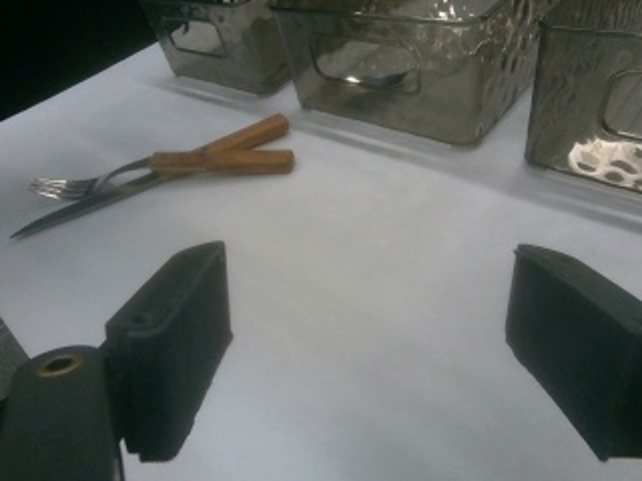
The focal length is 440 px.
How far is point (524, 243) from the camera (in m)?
0.207
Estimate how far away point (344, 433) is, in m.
0.161
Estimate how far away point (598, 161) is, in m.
0.211
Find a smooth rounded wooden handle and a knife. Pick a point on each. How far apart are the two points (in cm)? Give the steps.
Smooth rounded wooden handle: pixel (197, 161), depth ≈ 29.0 cm
Knife: pixel (227, 161), depth ≈ 28.6 cm
Gap in the image plane ≈ 2.1 cm
Depth gap = 29.0 - 28.6 = 0.4 cm
Straight-line distance = √(gap in the image plane² + depth gap²) = √(2.1² + 0.4²) = 2.1 cm
